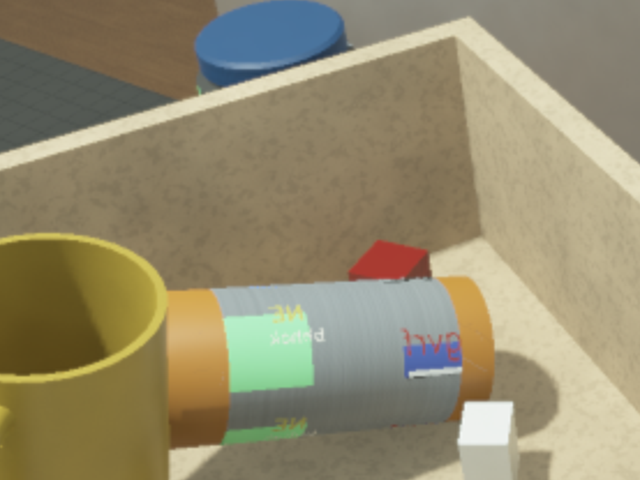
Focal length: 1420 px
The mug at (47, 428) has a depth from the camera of 0.445 m.
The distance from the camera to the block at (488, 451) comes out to 0.566 m.
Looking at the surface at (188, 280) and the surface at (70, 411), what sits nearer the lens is the surface at (70, 411).
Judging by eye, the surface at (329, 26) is 0.696 m from the camera.
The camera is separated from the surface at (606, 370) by 0.627 m.
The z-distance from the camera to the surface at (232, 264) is 0.696 m.
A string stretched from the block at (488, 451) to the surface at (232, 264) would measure 0.185 m.
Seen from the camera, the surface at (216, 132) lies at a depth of 0.659 m.
